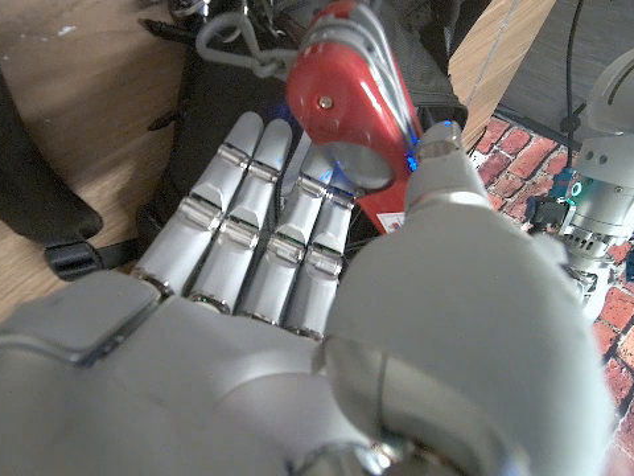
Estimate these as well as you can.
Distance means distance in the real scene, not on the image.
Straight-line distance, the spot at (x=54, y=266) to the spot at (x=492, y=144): 1175 mm.
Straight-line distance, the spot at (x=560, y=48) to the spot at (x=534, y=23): 1364 mm.
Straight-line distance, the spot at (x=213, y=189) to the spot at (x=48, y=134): 153 mm.
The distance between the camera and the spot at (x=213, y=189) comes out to 104 mm.
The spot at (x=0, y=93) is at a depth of 117 mm.
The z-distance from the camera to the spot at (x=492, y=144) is 1045 mm.
